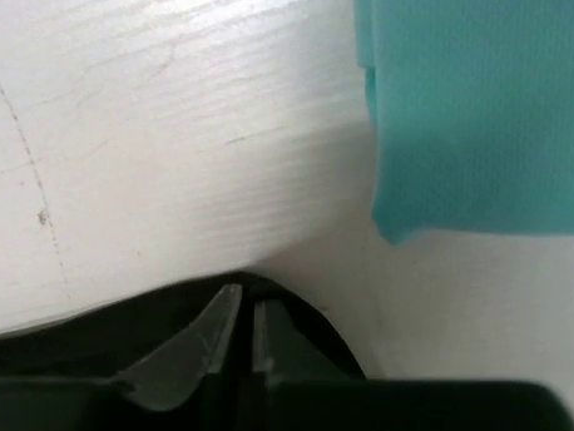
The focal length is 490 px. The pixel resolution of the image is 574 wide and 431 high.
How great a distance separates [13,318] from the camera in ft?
0.614

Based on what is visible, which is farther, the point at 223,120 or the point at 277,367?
the point at 223,120

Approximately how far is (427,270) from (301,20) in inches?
3.15

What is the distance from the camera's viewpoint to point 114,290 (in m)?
0.172

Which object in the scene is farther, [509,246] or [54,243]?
[54,243]

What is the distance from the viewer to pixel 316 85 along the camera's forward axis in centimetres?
13.1

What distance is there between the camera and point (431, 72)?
10.2 centimetres

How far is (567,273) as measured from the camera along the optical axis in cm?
14.4

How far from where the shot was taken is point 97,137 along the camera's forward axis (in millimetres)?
148

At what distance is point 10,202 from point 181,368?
0.375ft

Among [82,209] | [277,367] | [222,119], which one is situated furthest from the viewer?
[82,209]

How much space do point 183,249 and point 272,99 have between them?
0.058 metres

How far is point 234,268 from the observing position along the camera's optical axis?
0.527 feet

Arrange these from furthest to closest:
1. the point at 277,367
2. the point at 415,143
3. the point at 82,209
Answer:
the point at 82,209, the point at 415,143, the point at 277,367

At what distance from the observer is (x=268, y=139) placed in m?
0.140

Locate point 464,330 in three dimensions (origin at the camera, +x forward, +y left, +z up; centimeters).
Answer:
(15.6, -5.7, -3.7)

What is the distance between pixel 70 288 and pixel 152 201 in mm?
52

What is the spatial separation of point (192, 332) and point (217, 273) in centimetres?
5.7

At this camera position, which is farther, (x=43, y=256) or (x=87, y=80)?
(x=43, y=256)

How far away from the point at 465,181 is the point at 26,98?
12.6 centimetres

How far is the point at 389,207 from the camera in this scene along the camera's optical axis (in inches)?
4.70

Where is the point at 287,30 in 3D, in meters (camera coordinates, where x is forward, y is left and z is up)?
(0.127, 0.000, 0.047)

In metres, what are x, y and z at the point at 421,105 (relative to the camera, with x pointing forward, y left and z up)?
(0.105, -0.028, 0.023)
